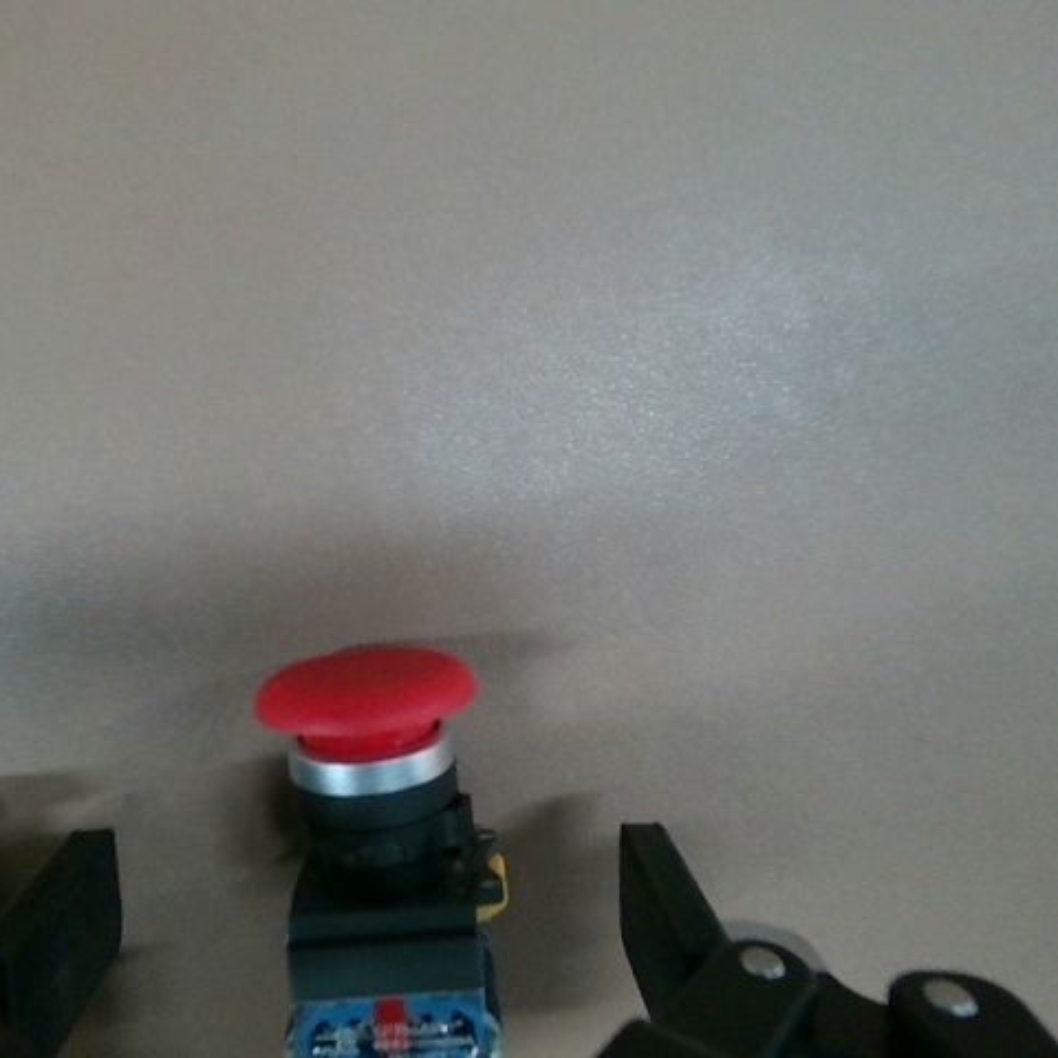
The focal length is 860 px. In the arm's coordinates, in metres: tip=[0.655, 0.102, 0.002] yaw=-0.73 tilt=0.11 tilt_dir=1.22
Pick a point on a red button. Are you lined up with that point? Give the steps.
Red button: pixel (364, 752)
Going straight down, the gripper lands at: (370, 842)
Error right in the picture ≈ 0.001 m
Error up in the picture ≈ 0.021 m
Picture right, in the arm's axes = (cos(yaw), sin(yaw)) = (cos(-0.73), sin(-0.73)) = (0.745, -0.667)
Picture up, in the arm's axes = (-sin(yaw), cos(yaw)) = (0.667, 0.745)
Move = error right × picture right + error up × picture up = 0.001 × (0.745, -0.667) + 0.021 × (0.667, 0.745) = (0.015, 0.015) m
New position = tip + move = (0.655, 0.102) + (0.015, 0.015) = (0.670, 0.117) m
Length of the move = √(0.015² + 0.015²) = 0.021 m
Lined up (within 0.02 m)? 0.021 ≥ 0.02, so no
